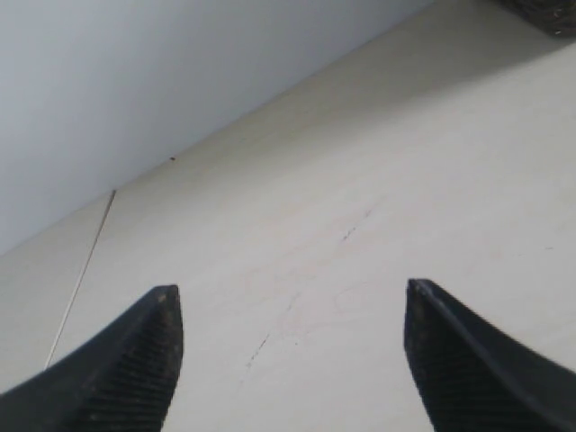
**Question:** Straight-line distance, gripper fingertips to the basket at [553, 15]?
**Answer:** Approximately 43.2 centimeters

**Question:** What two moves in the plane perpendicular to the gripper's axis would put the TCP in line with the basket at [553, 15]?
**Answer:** Right 24.5 centimeters; up 8.3 centimeters

